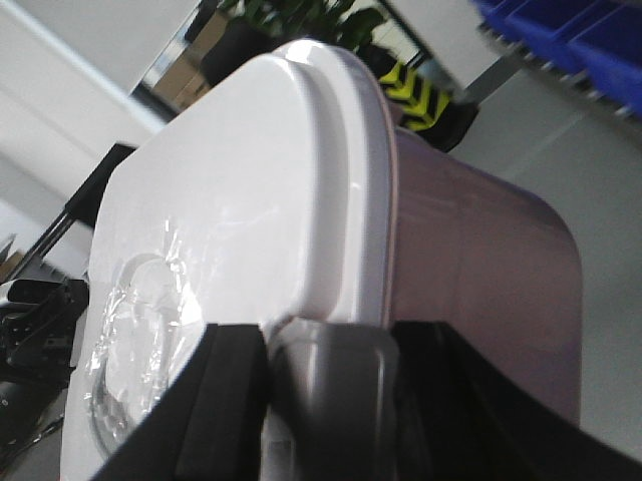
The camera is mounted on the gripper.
please estimate depth for pixel <445, 462>
[A] 7.4 cm [B] 1.7 cm [C] 3.5 cm
A

Given pixel <206, 234> and pixel <278, 249>, return the one farther from the camera.
[A] pixel <206, 234> [B] pixel <278, 249>
A

Determine whether pixel <149, 352> or pixel <199, 467> is closer to the camera.
[A] pixel <149, 352> [B] pixel <199, 467>
B

Need depth of pixel <209, 196> from the camera.
[A] 9.3 cm [B] 14.5 cm [C] 22.5 cm
B

Please report the distance between the lens and pixel <336, 103>.
[A] 23.0 cm [B] 11.7 cm
B

What is the true 3D distance from pixel <209, 196> to pixel <278, 249>?
[A] 6.0 cm [B] 4.3 cm
B

Tell me how far it is between pixel <206, 234> and pixel <445, 462>.
[A] 2.6 cm [B] 1.4 cm [C] 4.9 cm [D] 9.3 cm
D

